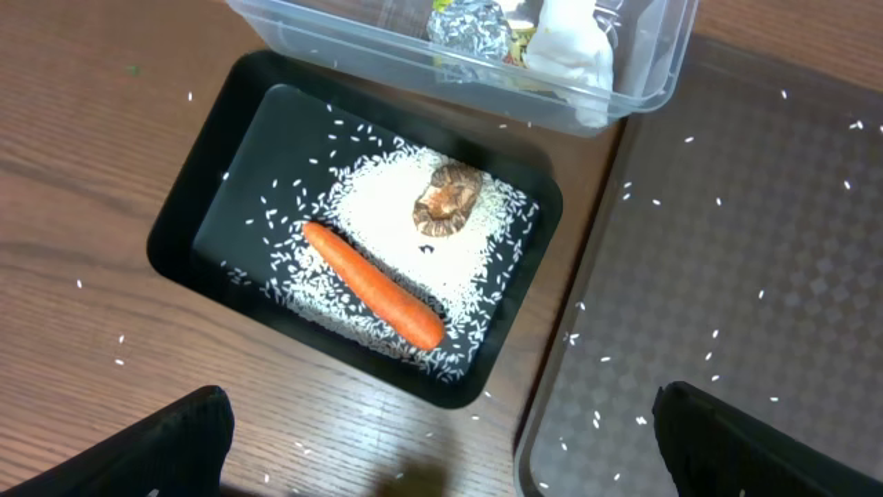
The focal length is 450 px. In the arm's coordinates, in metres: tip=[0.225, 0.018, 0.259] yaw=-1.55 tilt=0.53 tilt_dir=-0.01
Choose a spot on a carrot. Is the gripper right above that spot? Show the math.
Carrot: pixel (393, 304)
Where the gripper would land: (437, 318)
Error right in the image ≈ -0.034 m
Error up in the image ≈ 0.012 m
Image right, in the arm's axes = (cos(yaw), sin(yaw)) = (cos(-1.55), sin(-1.55)) = (0.021, -1.000)
Image up, in the arm's axes = (-sin(yaw), cos(yaw)) = (1.000, 0.021)
Move = error right × image right + error up × image up = -0.034 × (0.021, -1.000) + 0.012 × (1.000, 0.021) = (0.011, 0.034) m
New position = tip + move = (0.225, 0.018) + (0.011, 0.034) = (0.236, 0.052) m
Distance to move = √(0.011² + 0.034²) = 0.036 m
Lined up (within 0.02 m)? 0.036 ≥ 0.02, so no
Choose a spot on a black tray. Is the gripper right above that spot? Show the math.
Black tray: pixel (265, 71)
Where the gripper would land: (437, 318)
Error right in the image ≈ -0.142 m
Error up in the image ≈ 0.198 m
Image right, in the arm's axes = (cos(yaw), sin(yaw)) = (cos(-1.55), sin(-1.55)) = (0.021, -1.000)
Image up, in the arm's axes = (-sin(yaw), cos(yaw)) = (1.000, 0.021)
Move = error right × image right + error up × image up = -0.142 × (0.021, -1.000) + 0.198 × (1.000, 0.021) = (0.195, 0.146) m
New position = tip + move = (0.225, 0.018) + (0.195, 0.146) = (0.420, 0.164) m
Distance to move = √(0.195² + 0.146²) = 0.244 m
Lined up (within 0.02 m)? 0.244 ≥ 0.02, so no
